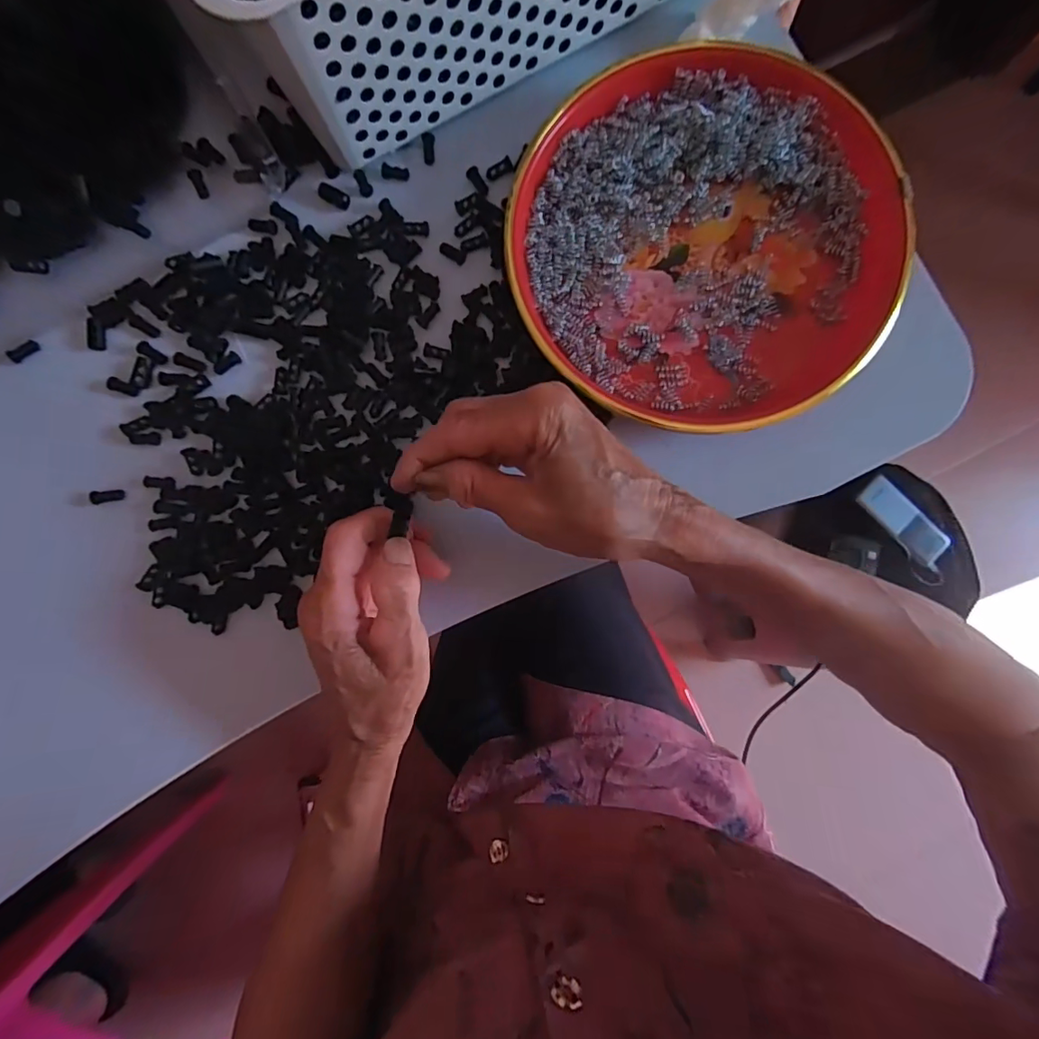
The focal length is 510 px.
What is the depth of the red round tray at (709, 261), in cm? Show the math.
Endpoints: (506, 235), (914, 235)
Physical size ~ 23.4 cm
Size in pixels = 914 - 506 = 408 px
Depth = focal length * physical size / size in pixels = 510 * 23.4 / 408 = 29.2 cm
